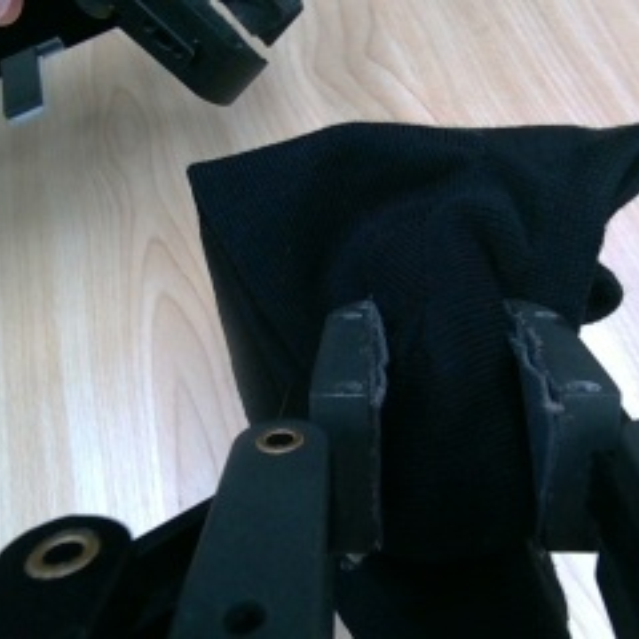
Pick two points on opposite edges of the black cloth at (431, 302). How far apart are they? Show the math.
Actual size ≈ 7.7 cm
Opposite edges: (431, 129), (431, 581)
Size in the image = 581 - 129 = 452 px
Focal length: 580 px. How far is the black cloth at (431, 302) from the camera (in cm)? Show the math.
Distance from the camera = focal length × actual size / size in the image = 580 × 7.7 / 452 = 9.9 cm
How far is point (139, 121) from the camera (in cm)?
27.3
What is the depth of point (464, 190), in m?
0.099
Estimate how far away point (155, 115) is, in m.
0.272
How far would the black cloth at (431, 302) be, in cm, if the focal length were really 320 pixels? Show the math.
Distance from the camera = focal length × actual size / size in the image = 320 × 7.7 / 452 = 5.5 cm
